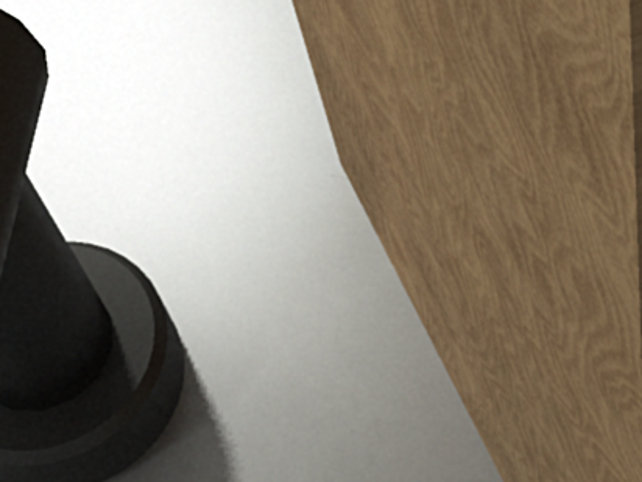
(1) When you look at this photo, can you tell me which of the two, the surface at (209, 178) or the surface at (309, 38), is positioned farther away from the camera that took it?
Solution: the surface at (209, 178)
(2) Now determine: the surface at (151, 384) or the surface at (109, 103), which is farther from the camera?
Solution: the surface at (109, 103)
(3) I'd like the distance from the camera to the surface at (24, 362).
Solution: 623 millimetres
(4) What's the z-distance of the surface at (63, 381) from the camera?
Solution: 641 millimetres
(5) 1000 millimetres — is the surface at (5, 423) closer than that to the camera? Write 1 for yes and 0 for no.
Solution: 1
(6) Based on this photo, what's the distance between the surface at (309, 38) and the surface at (5, 423)?
Solution: 178 millimetres
